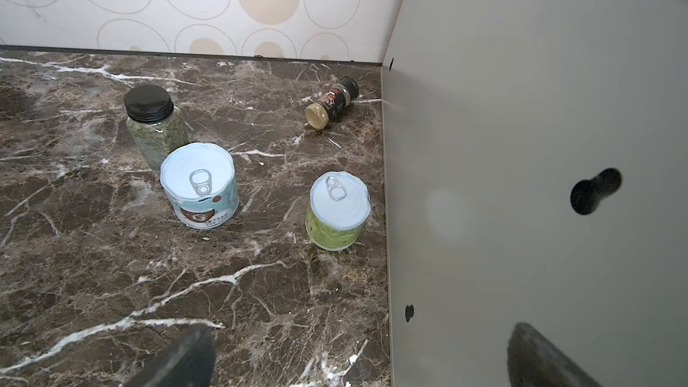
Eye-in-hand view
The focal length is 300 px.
<question>Camera distance of the small spice bottle at x=154, y=119 in cm? Tell me briefly.</question>
<answer>About 31.4 centimeters from the camera.</answer>
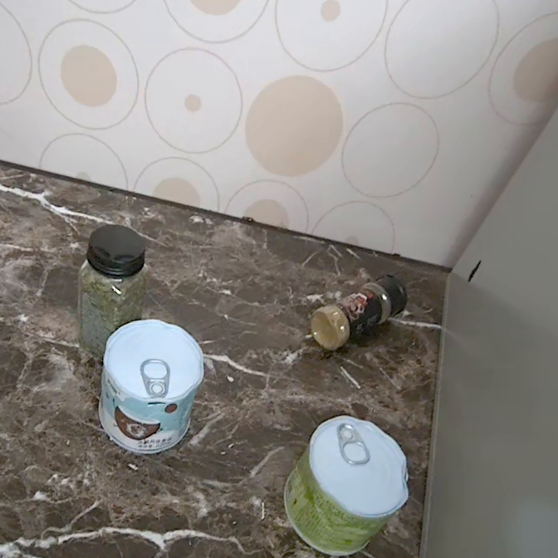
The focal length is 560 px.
<question>Camera distance of the green-labelled can in cm? Tell me briefly.</question>
<answer>About 37.8 centimeters from the camera.</answer>
